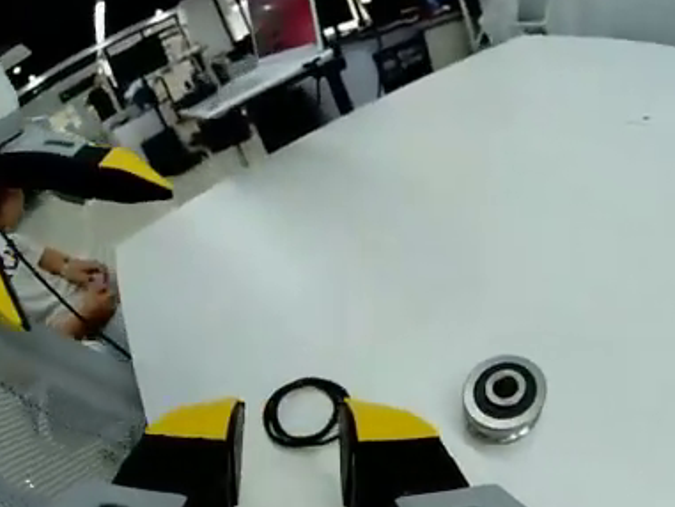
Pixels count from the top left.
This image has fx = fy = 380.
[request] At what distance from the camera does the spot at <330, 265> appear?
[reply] 12.3in
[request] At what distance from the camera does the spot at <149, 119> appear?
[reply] 126.9in
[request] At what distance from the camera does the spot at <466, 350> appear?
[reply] 8.2in
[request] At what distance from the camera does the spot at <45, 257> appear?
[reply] 30.4in
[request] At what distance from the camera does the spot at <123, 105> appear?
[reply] 130.1in
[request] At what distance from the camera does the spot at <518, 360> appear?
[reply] 6.6in
